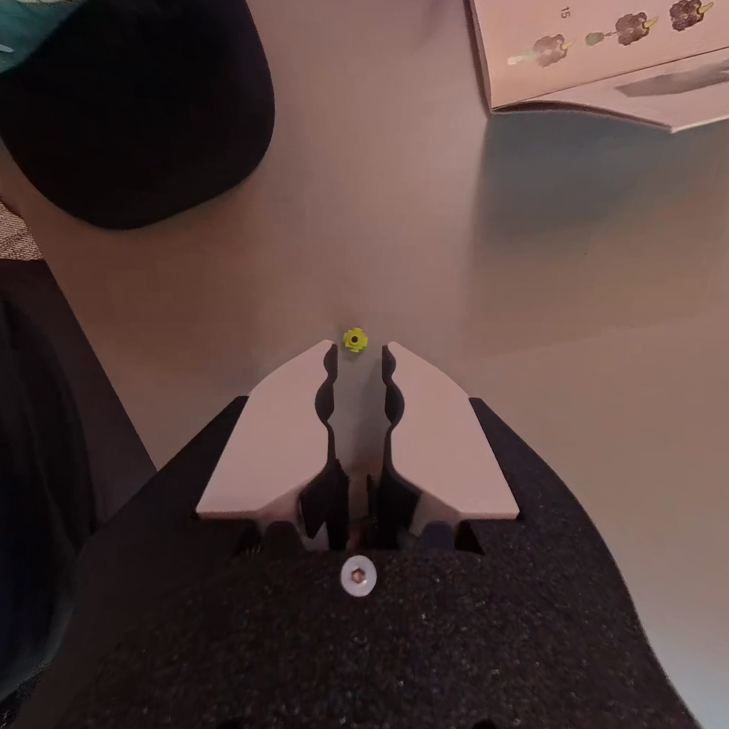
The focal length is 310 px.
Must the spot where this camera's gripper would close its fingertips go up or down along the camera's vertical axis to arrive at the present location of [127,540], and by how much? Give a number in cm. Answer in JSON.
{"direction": "down", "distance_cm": 4.1}

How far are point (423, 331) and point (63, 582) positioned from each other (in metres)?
0.225

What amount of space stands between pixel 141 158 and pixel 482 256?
16.5 cm

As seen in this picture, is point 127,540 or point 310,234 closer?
point 127,540

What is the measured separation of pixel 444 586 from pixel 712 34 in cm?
24.5

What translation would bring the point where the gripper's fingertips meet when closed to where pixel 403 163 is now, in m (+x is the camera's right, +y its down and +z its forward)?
(0.021, -0.090, 0.004)

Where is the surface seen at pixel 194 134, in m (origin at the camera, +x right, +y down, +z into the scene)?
(-0.077, -0.103, 0.138)

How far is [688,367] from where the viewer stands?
149 mm

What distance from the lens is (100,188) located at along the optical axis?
0.142m

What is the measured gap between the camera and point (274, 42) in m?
0.147

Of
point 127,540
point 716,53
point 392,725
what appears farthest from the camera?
point 716,53

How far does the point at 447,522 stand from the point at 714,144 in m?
0.212

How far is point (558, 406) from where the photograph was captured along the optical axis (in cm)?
15.3

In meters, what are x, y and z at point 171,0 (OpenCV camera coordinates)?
(-0.084, -0.158, 0.133)

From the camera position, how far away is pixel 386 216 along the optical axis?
0.495ft

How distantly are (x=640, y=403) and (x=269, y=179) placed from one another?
0.704ft

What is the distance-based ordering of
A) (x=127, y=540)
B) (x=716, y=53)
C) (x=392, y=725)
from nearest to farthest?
(x=392, y=725), (x=127, y=540), (x=716, y=53)

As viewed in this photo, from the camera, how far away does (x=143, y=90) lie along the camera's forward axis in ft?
0.445

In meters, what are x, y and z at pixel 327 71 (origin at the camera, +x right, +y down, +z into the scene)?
(-0.018, -0.141, 0.147)

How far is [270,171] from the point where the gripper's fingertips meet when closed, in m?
0.099

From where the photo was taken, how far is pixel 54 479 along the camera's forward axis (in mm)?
157

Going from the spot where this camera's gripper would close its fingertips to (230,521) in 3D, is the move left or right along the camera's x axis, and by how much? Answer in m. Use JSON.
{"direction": "left", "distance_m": 0.025}

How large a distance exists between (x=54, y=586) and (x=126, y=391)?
10.3 cm

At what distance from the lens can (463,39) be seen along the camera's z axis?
14.4 cm

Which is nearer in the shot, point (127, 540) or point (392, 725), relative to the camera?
point (392, 725)

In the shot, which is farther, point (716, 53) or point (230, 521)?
point (716, 53)

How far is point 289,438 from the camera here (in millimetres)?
80
